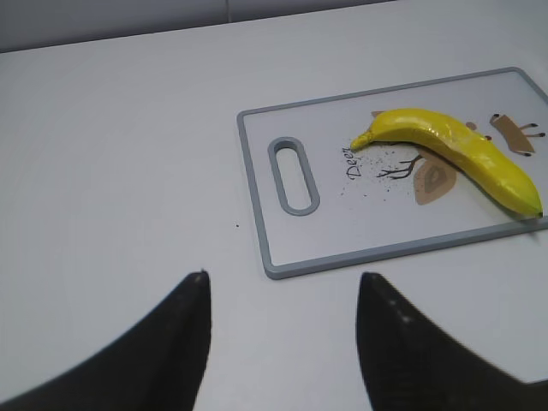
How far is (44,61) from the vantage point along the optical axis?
612 mm

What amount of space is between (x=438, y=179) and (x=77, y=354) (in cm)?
36.7

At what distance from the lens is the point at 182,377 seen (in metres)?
0.092

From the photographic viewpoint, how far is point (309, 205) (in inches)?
16.55

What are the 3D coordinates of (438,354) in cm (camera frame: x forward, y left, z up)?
(7.7, -3.0, -3.0)

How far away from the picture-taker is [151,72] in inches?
22.88

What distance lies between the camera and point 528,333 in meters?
0.337

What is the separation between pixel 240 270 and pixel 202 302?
281mm

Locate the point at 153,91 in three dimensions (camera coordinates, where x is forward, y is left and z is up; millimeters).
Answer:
(555, 162, 133)

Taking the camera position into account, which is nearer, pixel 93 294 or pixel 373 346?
pixel 373 346

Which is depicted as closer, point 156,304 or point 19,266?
point 156,304

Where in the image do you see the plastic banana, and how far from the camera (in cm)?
[459, 151], 41.9 cm

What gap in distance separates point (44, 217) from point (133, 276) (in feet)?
0.419

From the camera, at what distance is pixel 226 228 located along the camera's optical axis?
16.30 inches

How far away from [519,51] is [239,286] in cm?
48.7

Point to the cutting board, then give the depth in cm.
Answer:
(258,196), 43.1 cm

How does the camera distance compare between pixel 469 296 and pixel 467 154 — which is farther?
pixel 467 154

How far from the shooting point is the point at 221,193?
17.40 inches

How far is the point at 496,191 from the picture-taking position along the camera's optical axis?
15.49 inches
